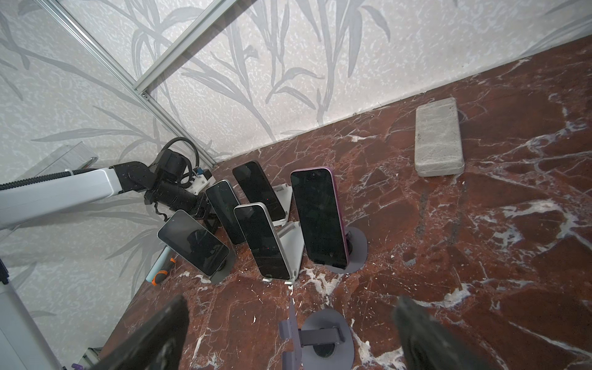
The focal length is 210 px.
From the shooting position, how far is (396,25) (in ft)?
1.540

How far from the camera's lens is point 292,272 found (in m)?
0.378

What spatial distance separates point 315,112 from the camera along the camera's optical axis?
2.243 ft

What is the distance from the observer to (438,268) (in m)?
0.284

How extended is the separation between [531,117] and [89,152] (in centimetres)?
100.1

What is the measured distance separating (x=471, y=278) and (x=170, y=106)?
1.006 metres

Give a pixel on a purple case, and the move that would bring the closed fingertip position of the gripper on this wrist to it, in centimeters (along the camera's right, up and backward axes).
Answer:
[320,218], offset (4.6, 0.7, -21.2)

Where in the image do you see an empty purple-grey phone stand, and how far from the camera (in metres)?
(320, 339), 0.277 metres

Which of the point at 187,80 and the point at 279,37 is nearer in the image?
the point at 279,37

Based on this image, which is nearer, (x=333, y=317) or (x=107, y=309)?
(x=333, y=317)

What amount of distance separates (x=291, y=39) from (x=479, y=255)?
0.582m

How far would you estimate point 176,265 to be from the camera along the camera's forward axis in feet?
2.089

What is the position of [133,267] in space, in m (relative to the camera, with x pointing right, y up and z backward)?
(-0.552, -0.268, -0.737)

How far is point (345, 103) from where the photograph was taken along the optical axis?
631mm

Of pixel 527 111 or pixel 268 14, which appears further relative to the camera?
pixel 268 14

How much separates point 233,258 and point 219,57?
556mm

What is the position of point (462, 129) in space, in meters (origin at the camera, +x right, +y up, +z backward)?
(0.329, 0.102, -0.392)

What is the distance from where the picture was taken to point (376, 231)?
0.363 meters

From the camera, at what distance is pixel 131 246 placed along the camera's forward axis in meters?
0.739
